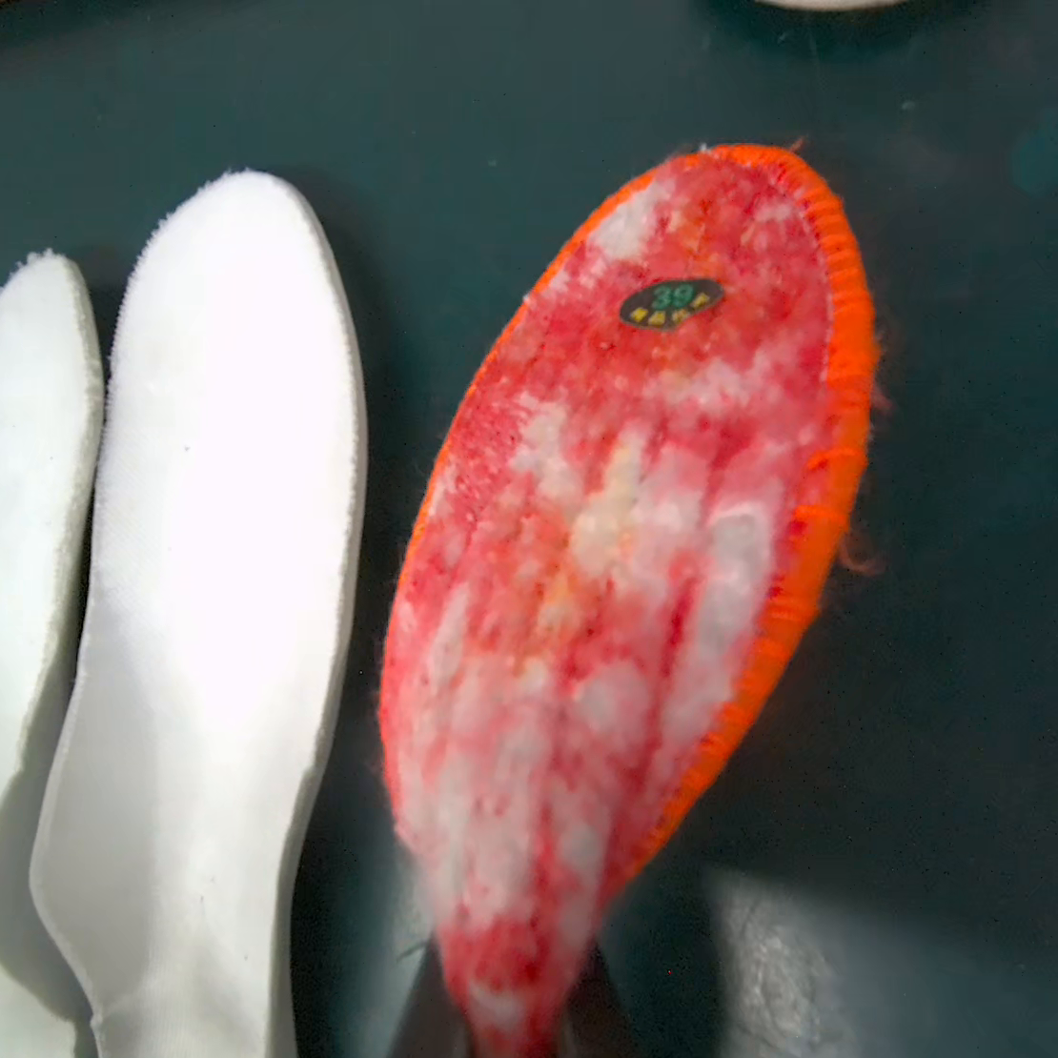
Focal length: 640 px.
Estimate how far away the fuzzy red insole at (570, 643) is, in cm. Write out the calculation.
True size ~ 11.5 cm
Edge pixels: (433, 918), (809, 169)
Size in the image = sqrt((809 - 433)**2 + (918 - 169)**2) = 838 px
Depth = focal length * true size / size in the image = 640 * 11.5 / 838 = 8.8 cm
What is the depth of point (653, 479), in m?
0.089
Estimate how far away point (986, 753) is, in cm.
11.9
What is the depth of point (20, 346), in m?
0.186
